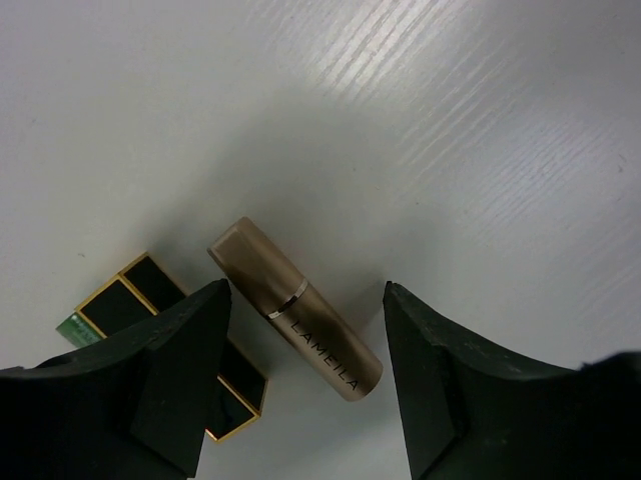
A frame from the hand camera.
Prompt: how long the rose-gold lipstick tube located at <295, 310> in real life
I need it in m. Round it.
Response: Estimated 0.08 metres.

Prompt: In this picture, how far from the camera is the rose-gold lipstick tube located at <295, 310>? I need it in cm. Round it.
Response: That's 14 centimetres.

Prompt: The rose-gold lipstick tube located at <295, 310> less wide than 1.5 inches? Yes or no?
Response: yes

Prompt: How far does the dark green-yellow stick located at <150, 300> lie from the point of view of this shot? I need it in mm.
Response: 137 millimetres.

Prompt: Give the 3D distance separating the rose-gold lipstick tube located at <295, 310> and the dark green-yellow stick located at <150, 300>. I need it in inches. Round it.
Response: It comes to 2 inches.

